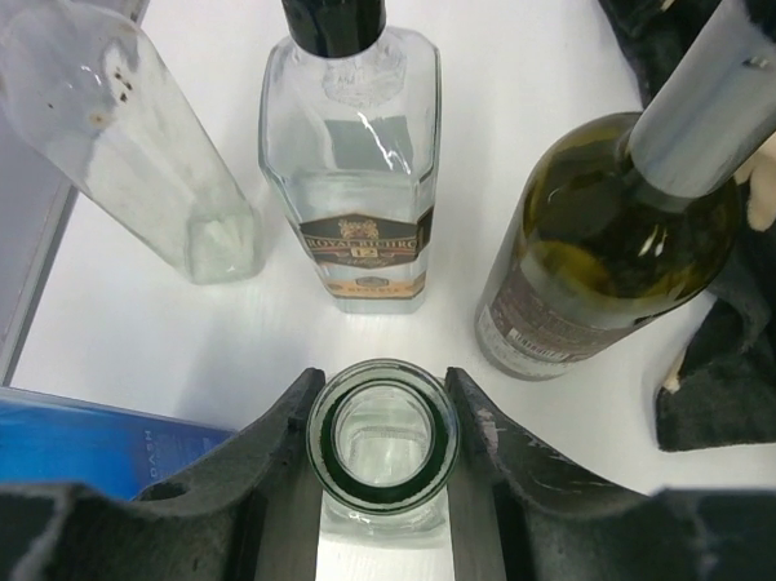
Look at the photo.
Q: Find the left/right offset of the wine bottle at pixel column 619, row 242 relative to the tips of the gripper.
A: 7.3 centimeters to the right
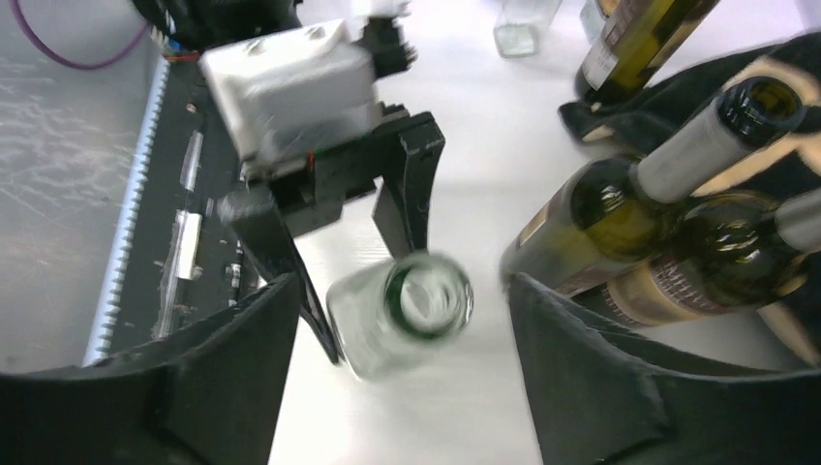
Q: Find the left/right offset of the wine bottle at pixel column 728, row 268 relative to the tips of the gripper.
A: 19.3 centimeters to the right
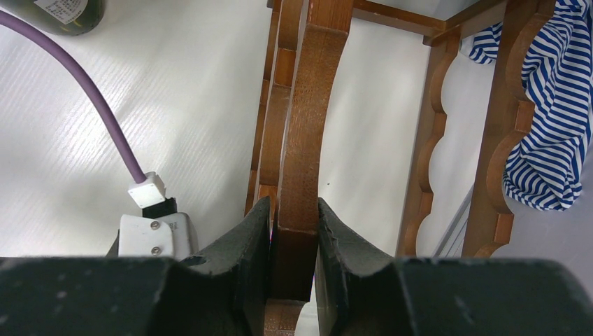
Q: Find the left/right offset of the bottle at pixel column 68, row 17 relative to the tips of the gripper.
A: 19.9 centimeters to the left
